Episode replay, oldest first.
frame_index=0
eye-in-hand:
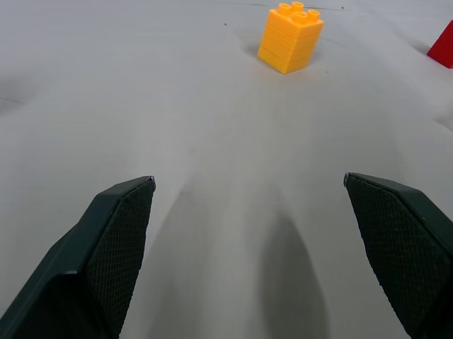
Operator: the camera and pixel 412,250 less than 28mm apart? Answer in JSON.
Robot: {"estimate": false}
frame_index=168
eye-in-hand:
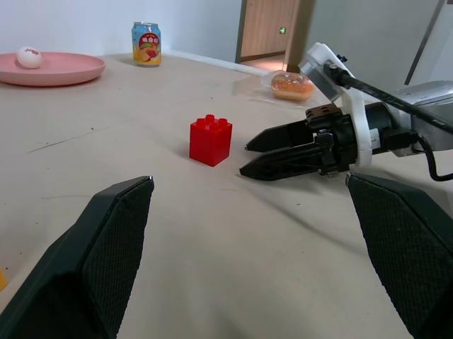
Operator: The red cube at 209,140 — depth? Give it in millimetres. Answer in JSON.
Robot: {"estimate_mm": 268}
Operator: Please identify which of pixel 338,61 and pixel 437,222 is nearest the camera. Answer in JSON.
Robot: {"estimate": "pixel 437,222"}
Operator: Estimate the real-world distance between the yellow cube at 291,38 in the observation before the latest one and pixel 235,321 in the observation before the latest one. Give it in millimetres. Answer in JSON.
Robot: {"estimate_mm": 185}
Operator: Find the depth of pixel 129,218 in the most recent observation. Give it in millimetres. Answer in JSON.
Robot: {"estimate_mm": 80}
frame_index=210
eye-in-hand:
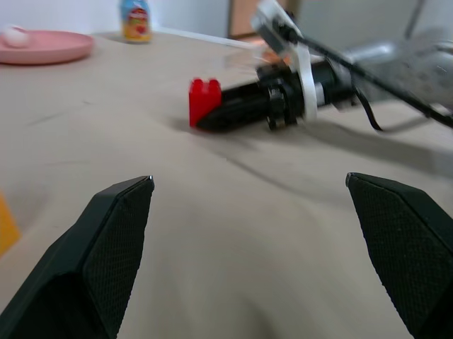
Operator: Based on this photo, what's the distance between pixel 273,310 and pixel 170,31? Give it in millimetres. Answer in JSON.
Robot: {"estimate_mm": 847}
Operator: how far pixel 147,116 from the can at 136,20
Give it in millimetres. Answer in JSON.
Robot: {"estimate_mm": 416}
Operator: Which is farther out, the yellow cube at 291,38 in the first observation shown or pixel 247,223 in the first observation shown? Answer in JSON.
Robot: {"estimate": "yellow cube at 291,38 in the first observation shown"}
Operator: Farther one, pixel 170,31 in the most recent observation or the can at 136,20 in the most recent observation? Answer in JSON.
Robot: {"estimate": "pixel 170,31 in the most recent observation"}
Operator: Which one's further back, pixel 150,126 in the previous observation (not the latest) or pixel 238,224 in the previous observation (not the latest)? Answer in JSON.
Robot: {"estimate": "pixel 150,126 in the previous observation (not the latest)"}
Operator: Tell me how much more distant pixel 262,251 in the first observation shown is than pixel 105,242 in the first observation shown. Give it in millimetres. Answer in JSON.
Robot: {"estimate_mm": 53}
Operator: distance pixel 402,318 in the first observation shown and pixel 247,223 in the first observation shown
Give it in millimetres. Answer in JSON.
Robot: {"estimate_mm": 66}
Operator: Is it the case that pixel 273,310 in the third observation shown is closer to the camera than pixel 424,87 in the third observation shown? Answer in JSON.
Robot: {"estimate": true}
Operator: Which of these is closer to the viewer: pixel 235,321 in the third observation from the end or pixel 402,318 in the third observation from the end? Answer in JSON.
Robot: {"estimate": "pixel 402,318 in the third observation from the end"}
